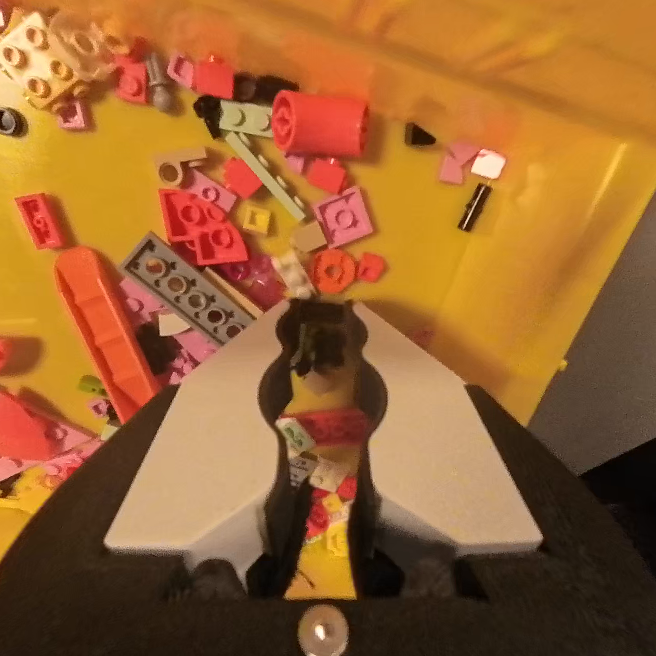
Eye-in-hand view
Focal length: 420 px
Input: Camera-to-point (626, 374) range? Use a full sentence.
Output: From the viewpoint of this photo, point (626, 374) is 7.3 inches away.
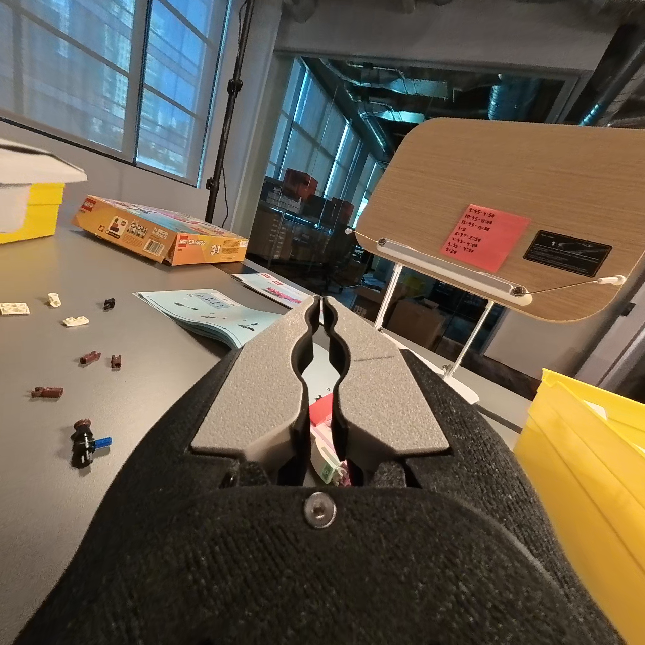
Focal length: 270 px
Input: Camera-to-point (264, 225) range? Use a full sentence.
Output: From the viewpoint of this photo, point (264, 225) is 151.8 inches away.
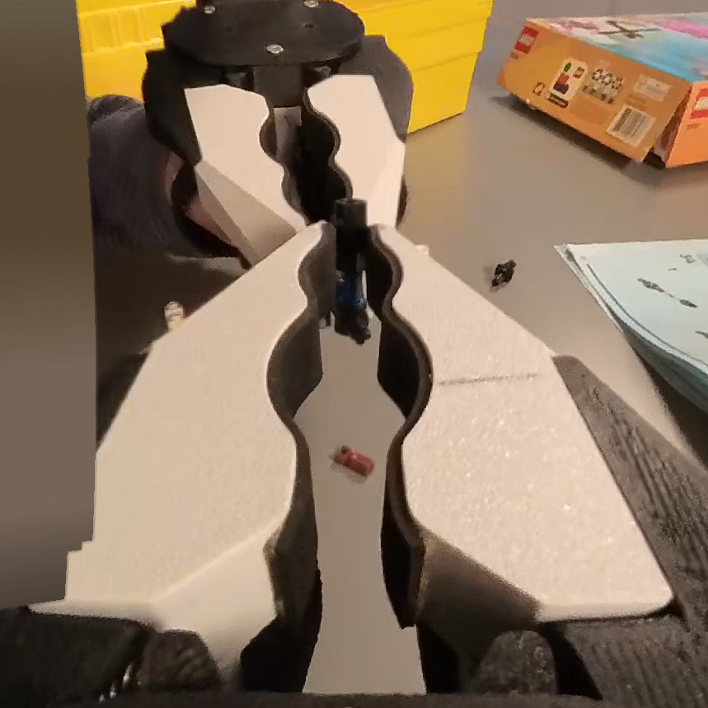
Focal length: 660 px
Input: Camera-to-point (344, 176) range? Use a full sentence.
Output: From the viewpoint of this photo, point (344, 176) is 7.2 inches away.
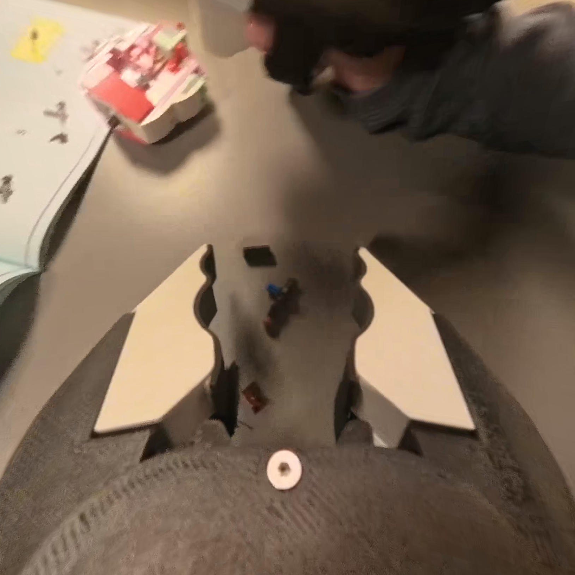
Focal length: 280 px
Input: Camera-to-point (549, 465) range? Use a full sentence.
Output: From the viewpoint of this photo, point (549, 465) is 2.2 inches away.
